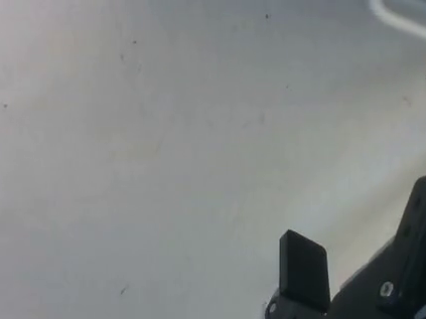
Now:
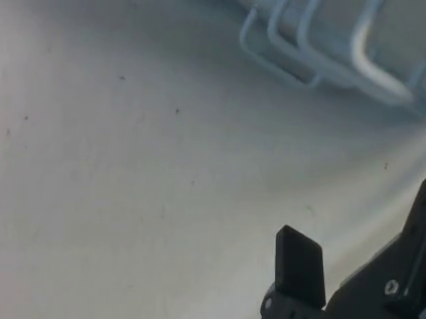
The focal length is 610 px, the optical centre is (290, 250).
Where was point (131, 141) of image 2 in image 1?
[227, 52]
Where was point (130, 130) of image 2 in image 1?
[225, 42]
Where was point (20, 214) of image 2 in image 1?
[142, 129]
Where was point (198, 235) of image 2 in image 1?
[298, 135]
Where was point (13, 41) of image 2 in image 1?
out of view
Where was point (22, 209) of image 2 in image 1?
[143, 125]
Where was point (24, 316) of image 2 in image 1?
[159, 215]
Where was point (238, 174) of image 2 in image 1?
[329, 73]
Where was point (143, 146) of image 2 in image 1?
[238, 56]
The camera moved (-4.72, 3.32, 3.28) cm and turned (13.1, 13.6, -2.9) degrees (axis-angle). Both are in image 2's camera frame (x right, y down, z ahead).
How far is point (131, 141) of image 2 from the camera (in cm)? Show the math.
In image 1: (227, 52)
Lens distortion: small
Corrected for the turn = (227, 52) rotated by (-13.1, -13.6, 2.9) degrees = (87, 186)
Disparity in y = 186 - 141 = 45 px
Pixels from centre = 186 - 250 = -64 px
Depth = (focal length · move down - pixels from centre · move ahead) / disparity = (610 · 3.32 - (-64) · 3.28) / 45 = (2025.2 - (-209.92)) / 45 = 2235.12 / 45 = 49.7 cm
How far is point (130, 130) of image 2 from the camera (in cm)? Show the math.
In image 1: (225, 42)
Lens distortion: small
Corrected for the turn = (225, 42) rotated by (-13.1, -13.6, 2.9) degrees = (86, 176)
Disparity in y = 176 - 130 = 46 px
Pixels from centre = 176 - 250 = -74 px
Depth = (focal length · move down - pixels from centre · move ahead) / disparity = (610 · 3.32 - (-74) · 3.28) / 46 = (2025.2 - (-242.72)) / 46 = 2267.92 / 46 = 49.3 cm
